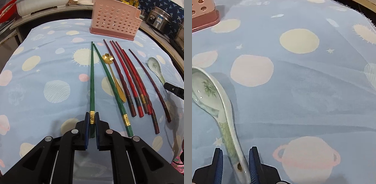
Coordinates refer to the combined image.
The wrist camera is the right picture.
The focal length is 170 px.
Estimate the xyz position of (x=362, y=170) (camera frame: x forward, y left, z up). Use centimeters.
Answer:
(12.3, -6.9, -6.0)

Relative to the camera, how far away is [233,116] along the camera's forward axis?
0.15 meters

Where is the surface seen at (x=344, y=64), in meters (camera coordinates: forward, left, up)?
(0.198, -0.074, 0.033)

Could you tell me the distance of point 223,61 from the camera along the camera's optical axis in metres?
0.20

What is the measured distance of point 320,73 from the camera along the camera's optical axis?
18.6 centimetres

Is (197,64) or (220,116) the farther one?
(197,64)

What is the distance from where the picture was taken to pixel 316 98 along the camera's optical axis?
16.5 centimetres

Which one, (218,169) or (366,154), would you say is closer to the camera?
(218,169)

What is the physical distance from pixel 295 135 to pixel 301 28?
16.6cm

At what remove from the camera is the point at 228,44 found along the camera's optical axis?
21.8 centimetres

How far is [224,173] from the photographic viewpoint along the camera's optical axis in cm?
11.6

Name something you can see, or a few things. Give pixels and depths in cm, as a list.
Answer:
- ceramic spoon (213, 113): 14.9 cm

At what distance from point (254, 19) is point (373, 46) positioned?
18.8 centimetres

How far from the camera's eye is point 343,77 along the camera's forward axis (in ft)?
0.61

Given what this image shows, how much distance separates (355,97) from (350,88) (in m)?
0.01

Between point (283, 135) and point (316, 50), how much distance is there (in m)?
0.12

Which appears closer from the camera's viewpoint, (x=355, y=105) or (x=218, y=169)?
(x=218, y=169)

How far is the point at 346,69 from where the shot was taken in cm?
19.3
